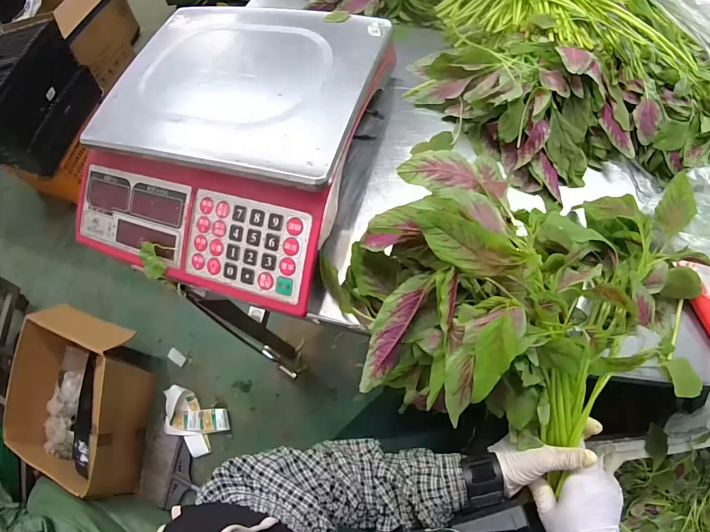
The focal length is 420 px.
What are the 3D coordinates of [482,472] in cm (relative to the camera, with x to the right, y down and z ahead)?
(10.7, 19.1, 33.5)

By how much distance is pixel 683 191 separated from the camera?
34.3 cm

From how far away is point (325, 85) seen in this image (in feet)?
1.221

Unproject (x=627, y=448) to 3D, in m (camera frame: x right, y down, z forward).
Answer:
(0.373, 0.276, 0.463)

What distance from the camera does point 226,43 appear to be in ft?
1.300

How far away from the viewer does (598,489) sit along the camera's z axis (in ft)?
0.986

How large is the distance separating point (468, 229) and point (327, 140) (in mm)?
138

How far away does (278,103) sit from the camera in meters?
0.369

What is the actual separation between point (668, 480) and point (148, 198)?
907mm

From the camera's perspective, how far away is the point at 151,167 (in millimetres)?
371

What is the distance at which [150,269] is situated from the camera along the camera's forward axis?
1.275ft

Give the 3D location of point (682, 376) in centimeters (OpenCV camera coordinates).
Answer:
(32.3, 12.2, 31.6)

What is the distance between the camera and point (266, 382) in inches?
47.63

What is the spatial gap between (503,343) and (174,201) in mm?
313

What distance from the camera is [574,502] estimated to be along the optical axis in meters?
0.300
